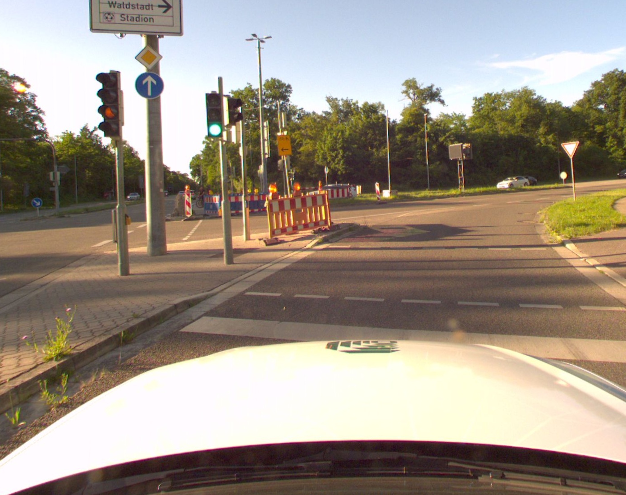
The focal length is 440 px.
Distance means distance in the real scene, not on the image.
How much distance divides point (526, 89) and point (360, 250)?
75.5 m

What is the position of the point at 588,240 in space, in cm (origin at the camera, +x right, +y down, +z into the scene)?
(595, -12, 896)

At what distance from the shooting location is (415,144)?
199ft

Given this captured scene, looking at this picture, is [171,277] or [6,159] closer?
[171,277]

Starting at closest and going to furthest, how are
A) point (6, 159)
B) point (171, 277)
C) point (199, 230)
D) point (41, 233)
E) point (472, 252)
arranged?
point (171, 277), point (472, 252), point (199, 230), point (41, 233), point (6, 159)

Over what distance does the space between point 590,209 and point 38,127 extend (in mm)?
85190

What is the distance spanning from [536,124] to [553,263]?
73.7 metres

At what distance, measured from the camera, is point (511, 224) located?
1283 cm

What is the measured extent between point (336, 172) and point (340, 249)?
4696cm

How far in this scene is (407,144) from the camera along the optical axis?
65.4 meters

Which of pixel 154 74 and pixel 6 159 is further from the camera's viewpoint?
pixel 6 159

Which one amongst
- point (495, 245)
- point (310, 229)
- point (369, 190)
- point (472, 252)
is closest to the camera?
point (472, 252)

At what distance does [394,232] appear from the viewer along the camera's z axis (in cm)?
1204

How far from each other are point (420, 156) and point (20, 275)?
2215 inches

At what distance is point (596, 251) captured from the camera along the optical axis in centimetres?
794

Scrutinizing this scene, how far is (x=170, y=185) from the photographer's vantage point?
21.0 m

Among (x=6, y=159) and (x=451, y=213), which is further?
(x=6, y=159)

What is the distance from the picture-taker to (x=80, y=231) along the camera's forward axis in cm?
1855

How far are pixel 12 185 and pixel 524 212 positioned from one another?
276ft

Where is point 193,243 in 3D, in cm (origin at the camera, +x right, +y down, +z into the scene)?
(-302, -16, 1189)

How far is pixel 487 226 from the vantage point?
12443 millimetres

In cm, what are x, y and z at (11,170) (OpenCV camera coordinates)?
(-4376, -1155, 6792)

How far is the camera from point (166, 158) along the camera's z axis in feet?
33.0
